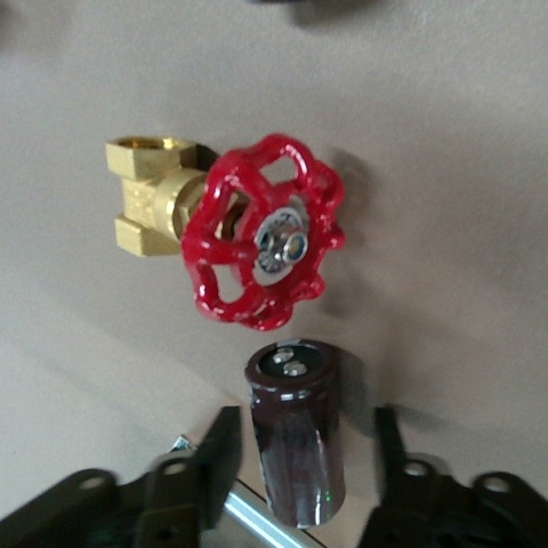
Guess how far the capacitor seen at 296,428 is from the lens. (in cm) Answer: 13.8 cm.
From the wrist cam's point of view, where is the red-handled valve seen at 262,244 relative to the gripper's aim, horizontally and vertically (cm)? Answer: Left by 0.7 cm / up by 7.5 cm.
Sideways and up-down adjustment to point the claw at the capacitor seen at 296,428 (cm)? Answer: Left by 0.1 cm / up by 1.8 cm.
please estimate depth for the red-handled valve seen at 262,244
(in cm) Answer: 10.7 cm.
